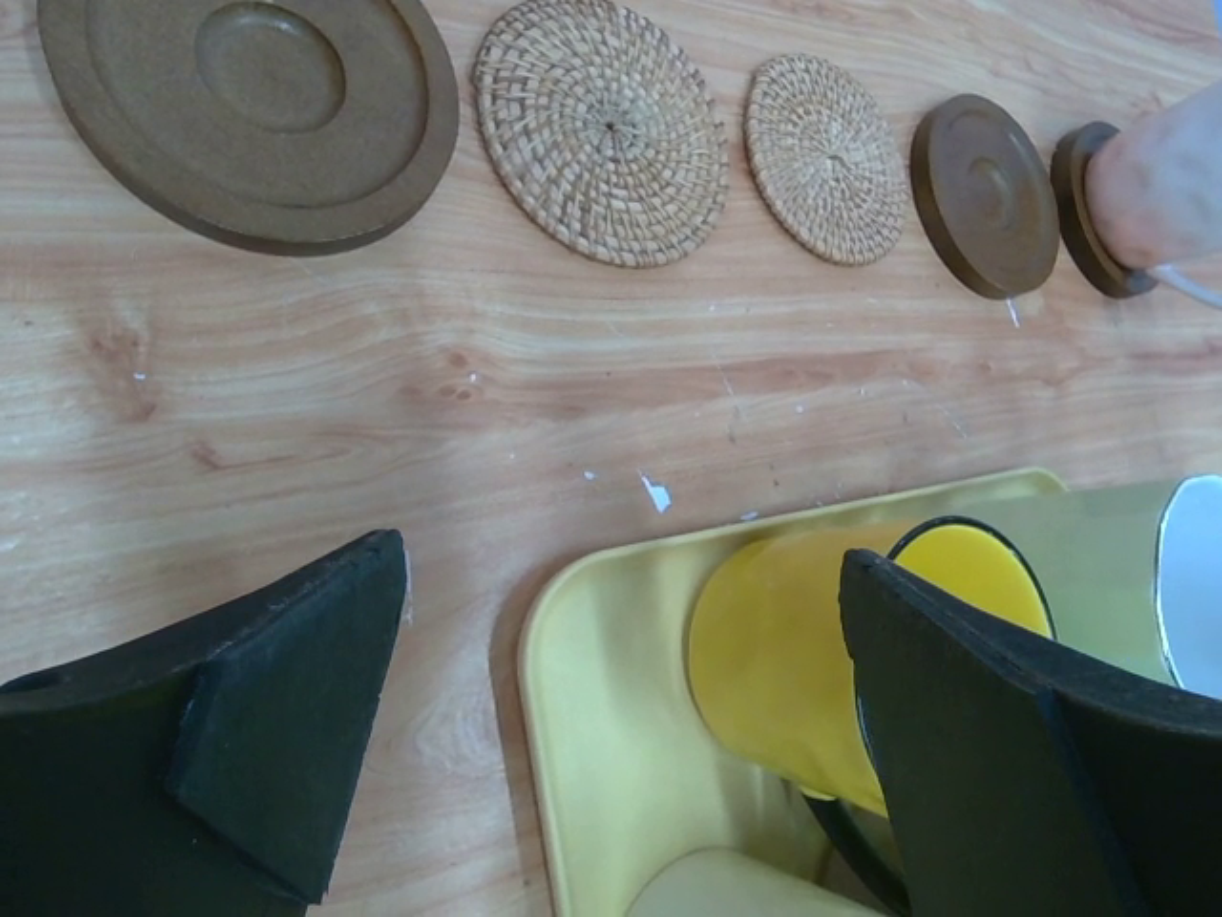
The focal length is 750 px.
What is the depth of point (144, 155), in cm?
19.5
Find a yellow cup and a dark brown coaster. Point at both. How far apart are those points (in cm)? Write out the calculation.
Yellow cup: pixel (770, 667), depth ≈ 22.1 cm
Dark brown coaster: pixel (287, 128), depth ≈ 21.7 cm
Offset across the image ≈ 21.3 cm
Depth offset = 22.1 - 21.7 = 0.4 cm
Straight-line distance = √(offset across the image² + depth offset²) = √(21.3² + 0.4²) = 21.3 cm
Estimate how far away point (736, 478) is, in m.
0.288
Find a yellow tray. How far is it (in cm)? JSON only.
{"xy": [638, 791], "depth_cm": 24.6}
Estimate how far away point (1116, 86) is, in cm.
49.7
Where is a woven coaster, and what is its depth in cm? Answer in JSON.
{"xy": [604, 134], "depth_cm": 27.4}
